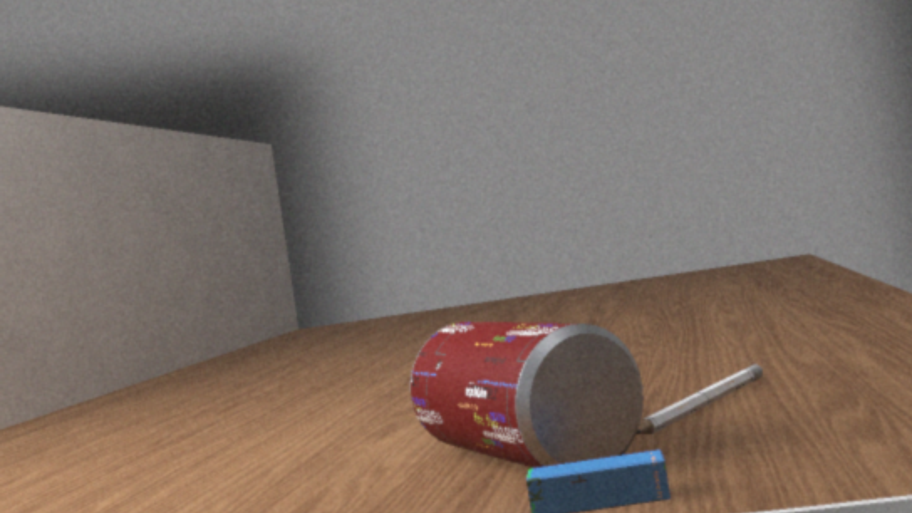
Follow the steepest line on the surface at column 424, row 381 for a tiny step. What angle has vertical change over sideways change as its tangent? Roughly 74 deg.
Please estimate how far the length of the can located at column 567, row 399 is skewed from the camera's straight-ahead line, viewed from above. Roughly 26 deg.
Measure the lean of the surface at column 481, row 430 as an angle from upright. Roughly 17 deg.
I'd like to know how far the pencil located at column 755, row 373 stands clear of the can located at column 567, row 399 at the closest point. Roughly 0.021 metres.
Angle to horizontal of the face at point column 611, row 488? Roughly 90 deg.
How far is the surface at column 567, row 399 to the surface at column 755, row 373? Roughly 0.193 metres.
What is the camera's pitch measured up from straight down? Roughly 89 deg.
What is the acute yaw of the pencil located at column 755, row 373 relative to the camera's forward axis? Roughly 43 deg.
